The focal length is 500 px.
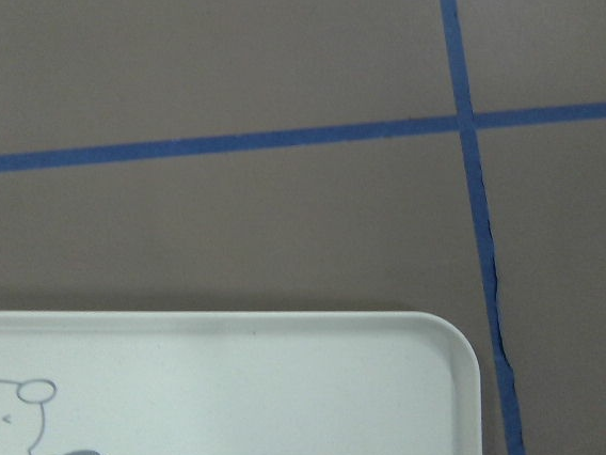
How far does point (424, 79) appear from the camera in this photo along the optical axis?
0.292 metres

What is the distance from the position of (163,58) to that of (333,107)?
100mm

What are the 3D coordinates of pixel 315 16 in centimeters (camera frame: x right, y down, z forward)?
(0.7, -12.3, 29.3)

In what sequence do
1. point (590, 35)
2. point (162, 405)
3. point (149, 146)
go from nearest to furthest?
point (162, 405), point (149, 146), point (590, 35)

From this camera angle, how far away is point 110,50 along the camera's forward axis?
0.922 ft

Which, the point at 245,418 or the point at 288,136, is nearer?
the point at 245,418

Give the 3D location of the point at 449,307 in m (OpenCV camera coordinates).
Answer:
(0.081, 0.044, 0.274)

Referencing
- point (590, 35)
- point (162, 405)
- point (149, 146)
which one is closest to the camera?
point (162, 405)

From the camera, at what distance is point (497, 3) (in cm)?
30.3

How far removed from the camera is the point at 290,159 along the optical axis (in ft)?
0.917

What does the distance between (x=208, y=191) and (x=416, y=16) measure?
161mm

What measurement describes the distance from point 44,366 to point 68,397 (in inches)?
0.80

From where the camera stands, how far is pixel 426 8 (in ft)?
0.980

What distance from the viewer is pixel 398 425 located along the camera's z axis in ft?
0.853

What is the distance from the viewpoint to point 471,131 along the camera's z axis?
0.949ft

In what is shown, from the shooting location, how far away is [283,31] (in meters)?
0.290

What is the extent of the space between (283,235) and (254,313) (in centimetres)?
4.5

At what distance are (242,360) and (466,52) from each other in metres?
0.219

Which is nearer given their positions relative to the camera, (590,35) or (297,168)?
(297,168)

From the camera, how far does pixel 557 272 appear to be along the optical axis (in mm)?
281

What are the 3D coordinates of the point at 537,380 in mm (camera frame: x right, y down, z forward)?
(129, 84, 271)

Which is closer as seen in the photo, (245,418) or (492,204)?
(245,418)
